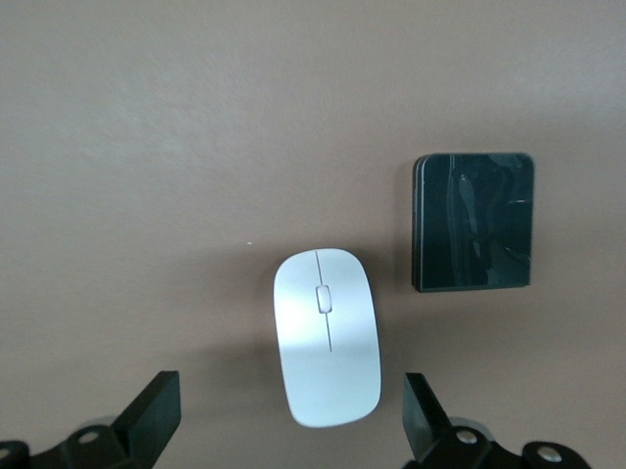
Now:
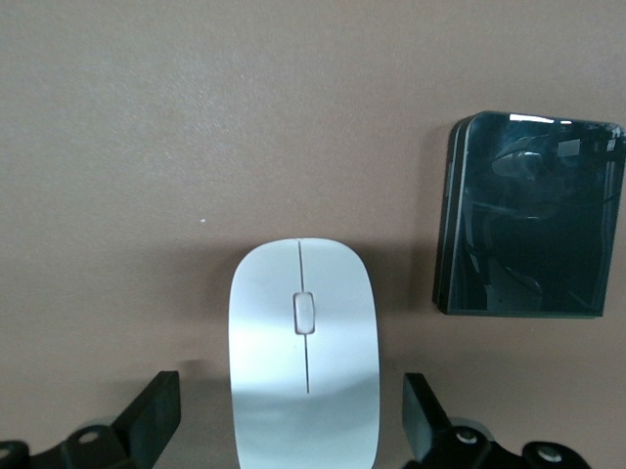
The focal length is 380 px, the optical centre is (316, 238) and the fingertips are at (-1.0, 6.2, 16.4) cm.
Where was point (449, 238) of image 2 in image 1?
[418, 241]
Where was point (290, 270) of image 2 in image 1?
[313, 272]
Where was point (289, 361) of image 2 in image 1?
[317, 330]
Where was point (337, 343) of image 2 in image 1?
[348, 317]
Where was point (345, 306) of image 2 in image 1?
[351, 292]
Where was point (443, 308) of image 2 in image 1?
[418, 288]
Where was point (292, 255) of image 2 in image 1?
[313, 262]
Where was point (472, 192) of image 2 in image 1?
[430, 209]
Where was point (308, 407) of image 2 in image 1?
[332, 360]
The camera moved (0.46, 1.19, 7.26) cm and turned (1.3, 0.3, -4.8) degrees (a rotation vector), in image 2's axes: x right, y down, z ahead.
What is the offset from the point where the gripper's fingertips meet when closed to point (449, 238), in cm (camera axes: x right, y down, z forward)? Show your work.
Match in image 1: (418, 241)
Lens distortion: small
With the camera's turn undone = (418, 241) rotated by (-1.3, -0.3, 4.8) degrees = (415, 258)
Disparity in x = 415 - 449 = -34 px
Pixels from centre = 415 - 316 = 99 px
Depth = (focal length · move right - pixels from centre · move ahead) / disparity = (380 · 0.46 - 99 · 7.26) / (-34) = (174.8 - 718.74) / (-34) = -543.94 / (-34) = 16.0 cm
Right of the camera = (x - centre x) · depth / focal length = (449 - 316) · 16.0 / 380 = 5.6 cm
Down from the camera = (y - centre y) · depth / focal length = (238 - 238) · 16.0 / 380 = 0.0 cm
From the fingertips = (right, down, depth) - fingertips = (5.6, 0.0, 16.0) - (-1.0, 6.2, 16.4) = (6.6, -6.2, -0.4) cm
Would the fingertips close on that exact spot? no
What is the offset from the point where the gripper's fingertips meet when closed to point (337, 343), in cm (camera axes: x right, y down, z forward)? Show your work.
Match in image 1: (348, 317)
Lens distortion: small, but the shift is too small to rely on once the turn is undone
Depth ≈ 14.8 cm
Right of the camera = (x - centre x) · depth / focal length = (337 - 316) · 14.8 / 380 = 0.8 cm
Down from the camera = (y - centre y) · depth / focal length = (343 - 238) · 14.8 / 380 = 4.1 cm
From the fingertips = (right, down, depth) - fingertips = (0.8, 4.1, 14.8) - (-1.0, 6.2, 16.4) = (1.8, -2.1, -1.6) cm
Would the fingertips close on that exact spot? no
